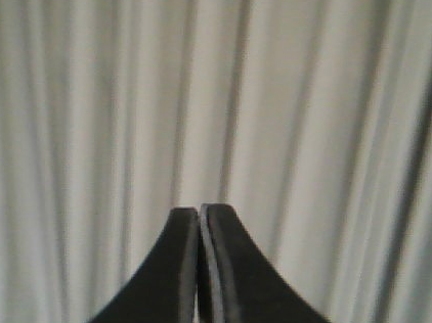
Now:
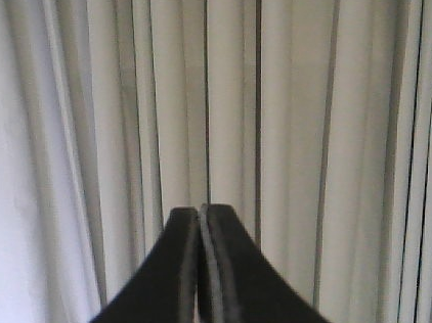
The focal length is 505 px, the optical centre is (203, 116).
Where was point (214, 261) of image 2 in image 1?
on the gripper
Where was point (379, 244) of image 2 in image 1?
[337, 240]
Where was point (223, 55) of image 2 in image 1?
[206, 50]
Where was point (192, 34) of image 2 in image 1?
[177, 25]
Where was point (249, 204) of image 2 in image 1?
[217, 194]
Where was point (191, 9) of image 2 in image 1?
[178, 0]
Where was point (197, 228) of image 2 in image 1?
on the gripper
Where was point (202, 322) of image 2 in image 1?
on the gripper
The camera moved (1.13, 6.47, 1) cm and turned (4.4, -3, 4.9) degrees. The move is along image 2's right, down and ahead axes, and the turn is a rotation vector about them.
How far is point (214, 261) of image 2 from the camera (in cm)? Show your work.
Match in image 1: it moves with the camera, so can't triangulate
Estimated depth ≈ 9.3 cm
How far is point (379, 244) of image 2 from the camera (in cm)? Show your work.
Match in image 1: (337, 240)
Lens distortion: small
Corrected for the turn = (337, 240) rotated by (-4.4, 3, -4.9) degrees = (381, 271)
Shift in y = 271 - 244 = 27 px
Pixels from centre = 271 - 116 = 155 px
Depth = (focal length × move down - pixels from centre × move ahead) / shift = (505 × 6.47 - 155 × 1) / 27 = (3267.35 - 155) / 27 = 3112.35 / 27 = 115.3 cm
